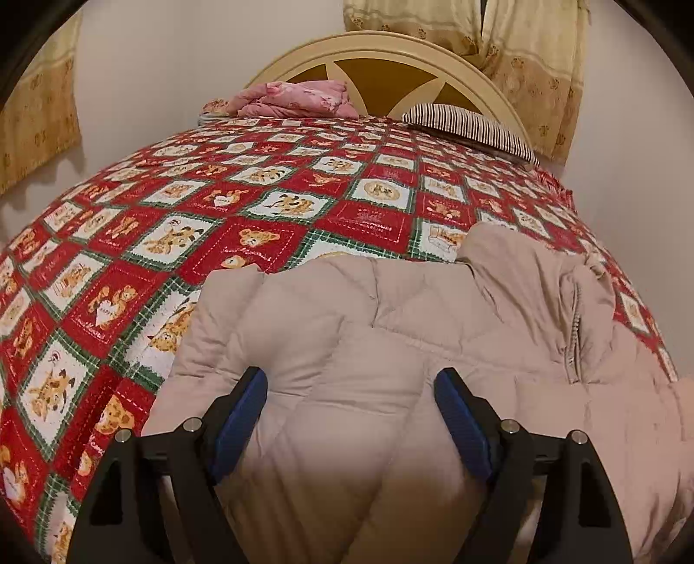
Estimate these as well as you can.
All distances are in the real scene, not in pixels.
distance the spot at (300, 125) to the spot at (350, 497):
94.6 cm
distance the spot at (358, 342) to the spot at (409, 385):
3.2 cm
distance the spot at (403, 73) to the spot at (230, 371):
155.9 cm
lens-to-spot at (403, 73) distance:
101.8 cm
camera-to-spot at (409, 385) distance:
11.8 cm
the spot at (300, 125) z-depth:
74.4 cm
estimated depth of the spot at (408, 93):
108.8 cm
